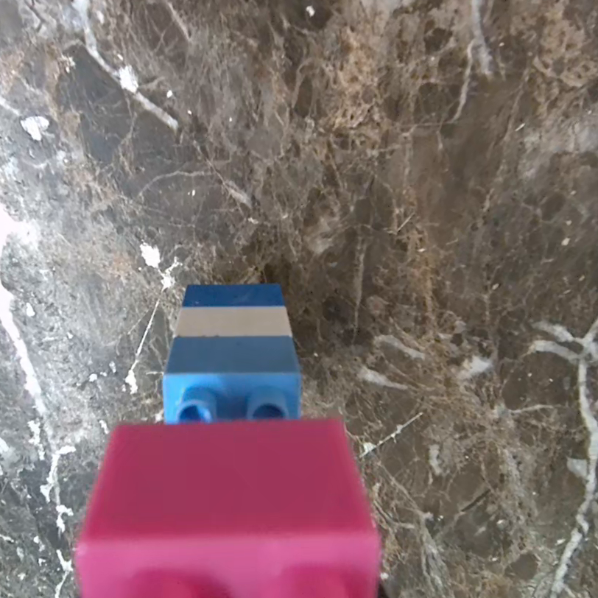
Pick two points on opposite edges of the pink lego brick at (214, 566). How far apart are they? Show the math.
Physical span: about 3.5 cm
Endpoints: (75, 566), (378, 566)
Span in pixels = 378 - 75 = 303 px
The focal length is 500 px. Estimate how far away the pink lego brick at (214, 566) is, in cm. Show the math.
Distance = focal length * physical span / span in pixels = 500 * 3.5 / 303 = 5.8 cm
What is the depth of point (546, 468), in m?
0.234
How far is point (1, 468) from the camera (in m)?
0.235
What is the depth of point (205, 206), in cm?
19.8
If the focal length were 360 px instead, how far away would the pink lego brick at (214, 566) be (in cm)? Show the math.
Distance = focal length * physical span / span in pixels = 360 * 3.5 / 303 = 4.2 cm
